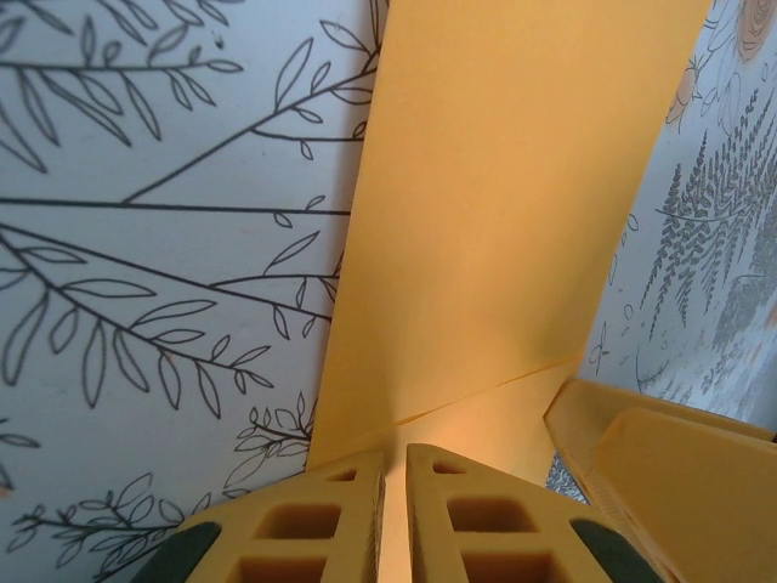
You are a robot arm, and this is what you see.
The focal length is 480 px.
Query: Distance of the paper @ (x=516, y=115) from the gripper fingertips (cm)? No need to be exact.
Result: 7
